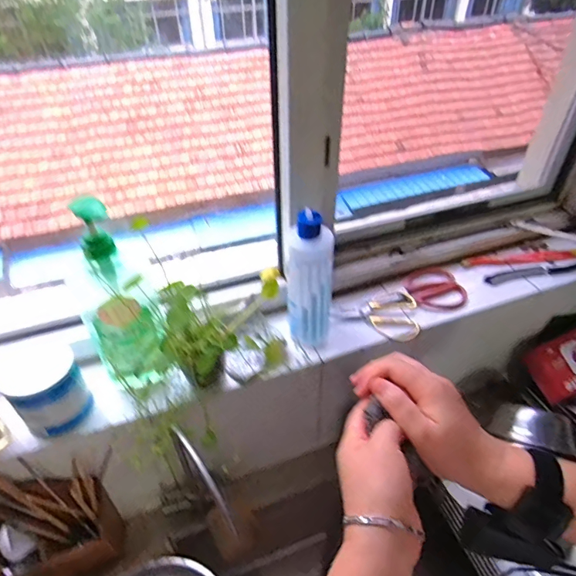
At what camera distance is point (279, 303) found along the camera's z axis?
0.714 metres

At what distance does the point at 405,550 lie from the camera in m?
0.285

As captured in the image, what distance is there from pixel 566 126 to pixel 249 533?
0.970 metres

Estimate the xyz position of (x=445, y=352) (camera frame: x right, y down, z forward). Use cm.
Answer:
(34.3, 14.0, 94.2)

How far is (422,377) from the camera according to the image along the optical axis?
36.8 centimetres

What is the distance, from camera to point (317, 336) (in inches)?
25.86

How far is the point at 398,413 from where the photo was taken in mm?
348

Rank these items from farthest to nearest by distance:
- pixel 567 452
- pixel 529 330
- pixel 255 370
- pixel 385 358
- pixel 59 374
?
1. pixel 529 330
2. pixel 567 452
3. pixel 255 370
4. pixel 59 374
5. pixel 385 358

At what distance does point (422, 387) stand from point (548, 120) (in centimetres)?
85.1

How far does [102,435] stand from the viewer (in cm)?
58.9

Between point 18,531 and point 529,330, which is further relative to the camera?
point 529,330

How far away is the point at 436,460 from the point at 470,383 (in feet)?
2.136

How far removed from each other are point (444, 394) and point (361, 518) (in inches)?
4.83

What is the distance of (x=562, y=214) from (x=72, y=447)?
998 millimetres

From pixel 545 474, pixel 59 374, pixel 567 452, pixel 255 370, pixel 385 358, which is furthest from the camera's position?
pixel 567 452

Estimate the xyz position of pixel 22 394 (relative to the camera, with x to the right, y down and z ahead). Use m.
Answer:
(-0.308, 0.125, 0.519)

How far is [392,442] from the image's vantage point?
0.328 meters

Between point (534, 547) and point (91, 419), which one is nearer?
point (534, 547)

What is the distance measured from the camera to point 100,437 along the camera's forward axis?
591 mm

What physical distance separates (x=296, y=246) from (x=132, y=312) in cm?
22.0

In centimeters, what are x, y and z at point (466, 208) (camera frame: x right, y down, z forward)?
(35.4, -15.6, 86.6)

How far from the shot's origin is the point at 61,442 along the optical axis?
57.4cm

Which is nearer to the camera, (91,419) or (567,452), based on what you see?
(91,419)
